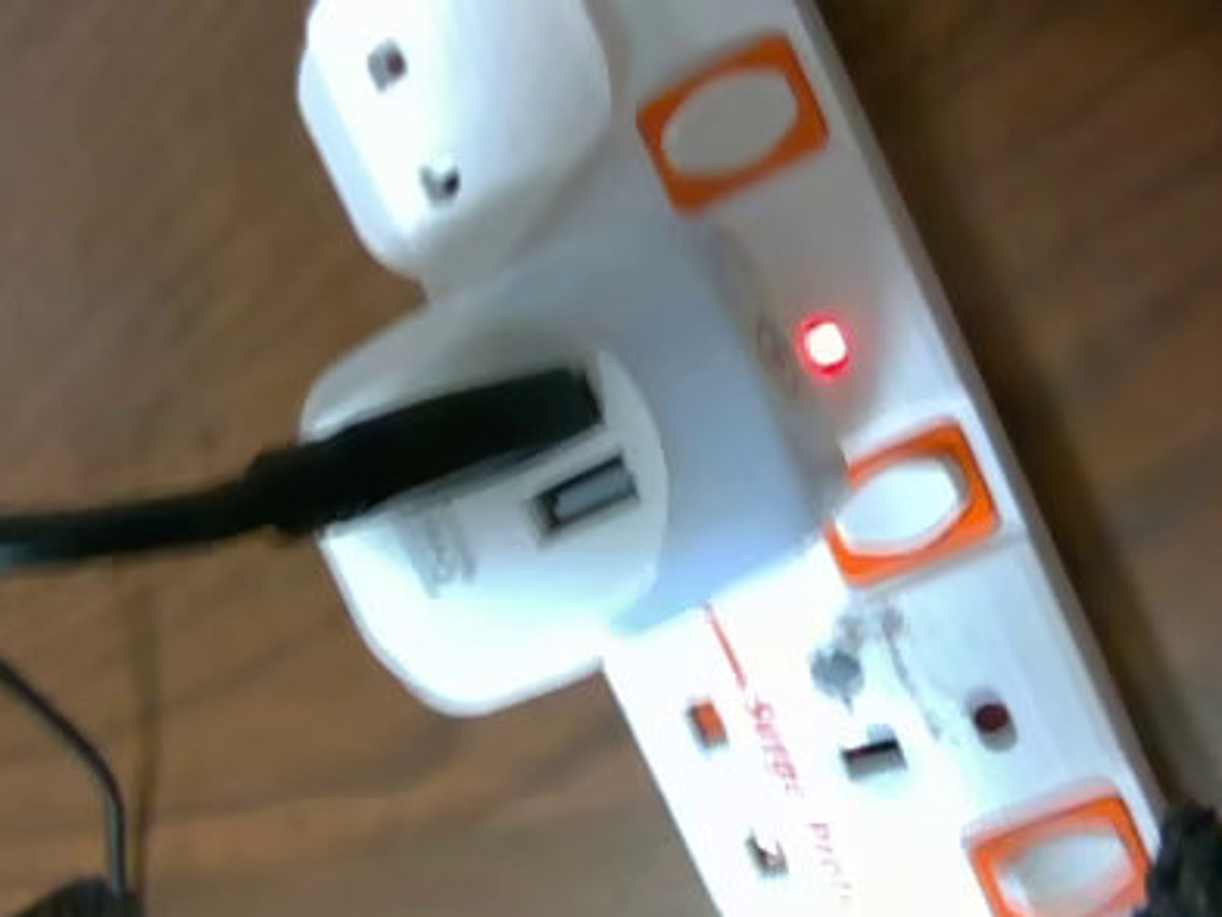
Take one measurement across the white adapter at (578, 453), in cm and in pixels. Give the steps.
Real size ≈ 6.5 cm
Edge pixels: (338, 579), (788, 344)
Apparent size = √((788 - 338)² + (579 - 344)²) = 508 px
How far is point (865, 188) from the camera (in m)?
0.127
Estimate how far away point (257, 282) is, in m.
0.201
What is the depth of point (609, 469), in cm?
10.9
